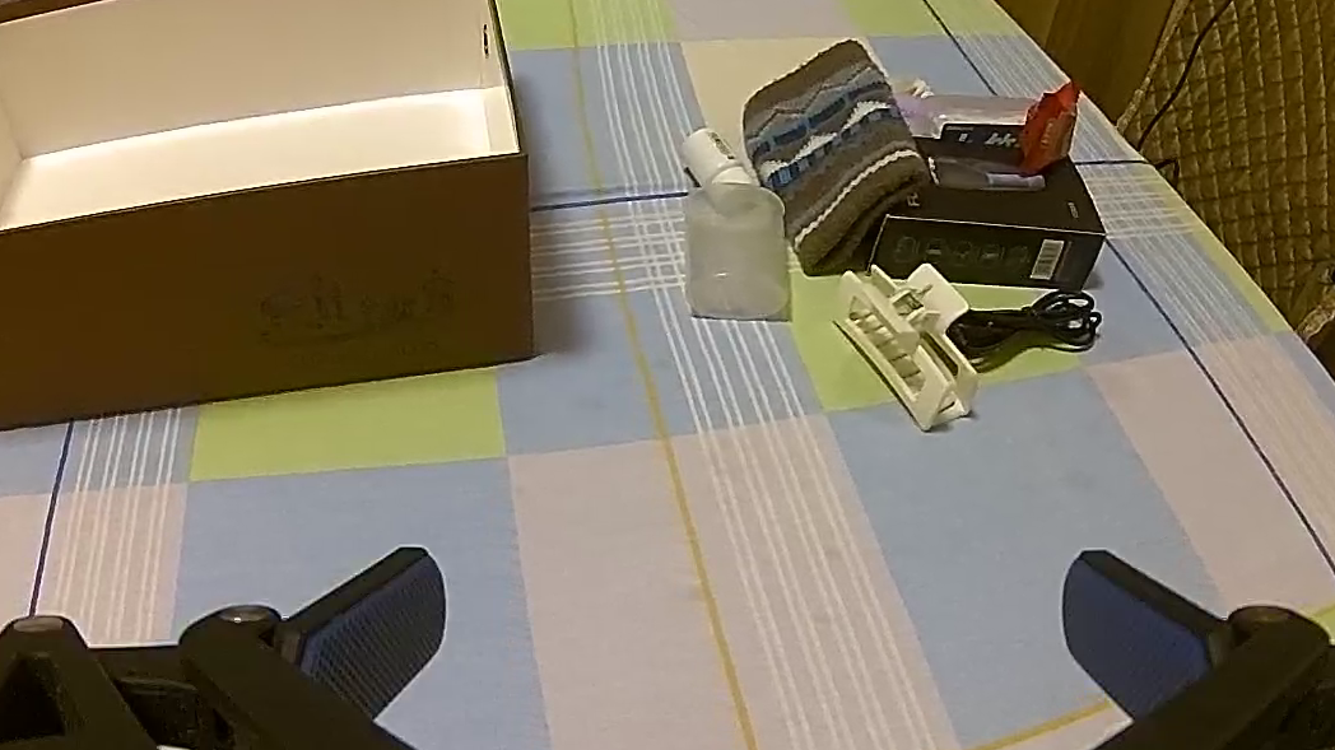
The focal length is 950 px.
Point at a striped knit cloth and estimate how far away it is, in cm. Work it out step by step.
Location: (824, 136)
Opposite edges: (772, 190), (906, 123)
Size in pixels = sqrt((906 - 772)^2 + (190 - 123)^2) = 150 px
Real size ≈ 8.5 cm
Distance from the camera = focal length * real size / size in pixels = 950 * 8.5 / 150 = 53.8 cm
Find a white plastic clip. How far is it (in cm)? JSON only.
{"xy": [894, 320], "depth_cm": 42.3}
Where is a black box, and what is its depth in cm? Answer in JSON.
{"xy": [1036, 240], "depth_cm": 49.7}
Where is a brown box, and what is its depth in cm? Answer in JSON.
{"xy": [102, 187], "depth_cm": 48.5}
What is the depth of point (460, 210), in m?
0.37
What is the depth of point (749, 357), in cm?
45.9
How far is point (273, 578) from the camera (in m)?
0.34
